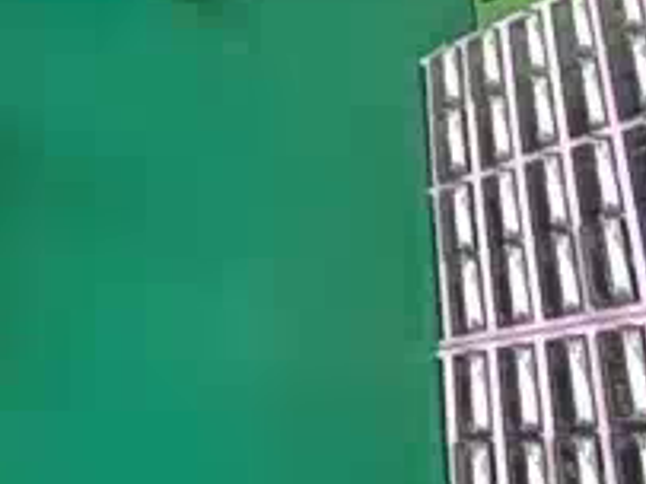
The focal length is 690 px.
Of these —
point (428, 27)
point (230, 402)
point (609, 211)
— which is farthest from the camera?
point (428, 27)

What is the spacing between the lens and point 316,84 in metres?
0.610

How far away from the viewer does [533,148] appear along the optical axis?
68.1 cm

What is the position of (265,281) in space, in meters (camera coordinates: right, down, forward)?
(-0.042, 0.028, 0.488)

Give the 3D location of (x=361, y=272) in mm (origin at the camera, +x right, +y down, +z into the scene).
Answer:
(30, 26, 595)

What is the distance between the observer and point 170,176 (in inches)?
17.13

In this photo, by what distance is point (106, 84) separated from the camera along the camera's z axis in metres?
0.410

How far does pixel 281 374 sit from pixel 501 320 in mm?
248

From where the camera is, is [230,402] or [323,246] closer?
[230,402]

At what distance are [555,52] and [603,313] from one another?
25.8cm

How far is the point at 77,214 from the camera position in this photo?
0.367 metres

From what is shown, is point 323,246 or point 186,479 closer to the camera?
point 186,479

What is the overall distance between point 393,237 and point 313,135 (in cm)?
13.1

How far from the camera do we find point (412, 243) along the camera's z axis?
681mm

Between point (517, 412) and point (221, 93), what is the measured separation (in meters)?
0.359

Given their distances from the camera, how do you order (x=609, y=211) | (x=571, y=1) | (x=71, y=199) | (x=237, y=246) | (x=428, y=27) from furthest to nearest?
(x=428, y=27) > (x=571, y=1) > (x=609, y=211) > (x=237, y=246) > (x=71, y=199)

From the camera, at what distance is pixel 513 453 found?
590 mm

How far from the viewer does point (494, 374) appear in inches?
24.60

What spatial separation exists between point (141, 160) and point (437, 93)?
16.65 inches

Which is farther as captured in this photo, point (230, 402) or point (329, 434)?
point (329, 434)

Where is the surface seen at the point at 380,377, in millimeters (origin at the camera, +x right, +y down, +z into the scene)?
(46, 113, 580)

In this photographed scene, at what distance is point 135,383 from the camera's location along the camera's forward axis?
37.1 cm

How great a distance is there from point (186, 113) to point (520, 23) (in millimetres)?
411
